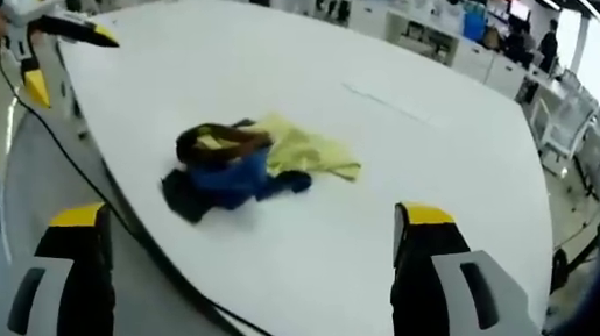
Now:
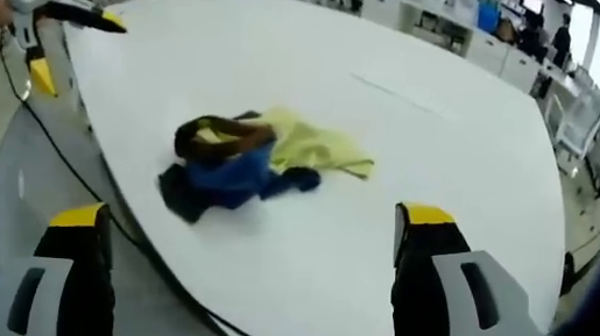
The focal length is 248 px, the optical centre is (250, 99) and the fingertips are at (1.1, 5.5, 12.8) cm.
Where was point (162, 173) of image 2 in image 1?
[164, 178]
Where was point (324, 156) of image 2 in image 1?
[314, 160]
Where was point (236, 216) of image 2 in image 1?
[235, 216]
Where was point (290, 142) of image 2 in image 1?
[284, 147]
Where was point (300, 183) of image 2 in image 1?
[292, 184]
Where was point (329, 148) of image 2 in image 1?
[319, 152]
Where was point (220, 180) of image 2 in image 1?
[223, 182]
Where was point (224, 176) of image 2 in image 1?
[226, 177]
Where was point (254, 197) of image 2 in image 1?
[251, 198]
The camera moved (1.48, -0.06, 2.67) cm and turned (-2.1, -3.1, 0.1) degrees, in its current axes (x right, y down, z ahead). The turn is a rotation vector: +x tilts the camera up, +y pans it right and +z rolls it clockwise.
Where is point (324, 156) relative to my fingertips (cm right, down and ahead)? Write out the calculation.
Same point in image 1: (314, 160)
Lens distortion: small
With the camera's turn undone = (314, 160) rotated by (2.1, 3.1, -0.1) degrees = (328, 151)
Disparity in y = 151 − 156 = -5 px, too small to triangulate
Depth by eye ≈ 33.2 cm
Right of the camera ≈ 10.4 cm
Down from the camera ≈ 8.1 cm
Offset = (right, down, depth) − fingertips = (10.4, 8.1, 33.2) − (1.1, 5.5, 12.8) = (9.3, 2.6, 20.4) cm
Between the fingers? no
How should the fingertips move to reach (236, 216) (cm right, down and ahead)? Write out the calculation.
Same point in image 1: (235, 216)
Lens distortion: small
With the camera's turn undone = (235, 216) rotated by (2.1, 3.1, -0.1) degrees = (249, 205)
Disparity in x = 249 − 236 = 13 px
Pixels from centre = 249 − 250 = -1 px
Depth = (focal length × move right − pixels from centre × move ahead) ÷ disparity = (248 × 1.48 − (-1) × 2.67) ÷ 13 = (367.04 − (-2.67)) ÷ 13 = 369.71 ÷ 13 = 28.4 cm
Right of the camera ≈ -1.8 cm
Down from the camera ≈ 14.6 cm
Offset = (right, down, depth) − fingertips = (-1.8, 14.6, 28.4) − (1.1, 5.5, 12.8) = (-2.9, 9.1, 15.6) cm
Between the fingers? no
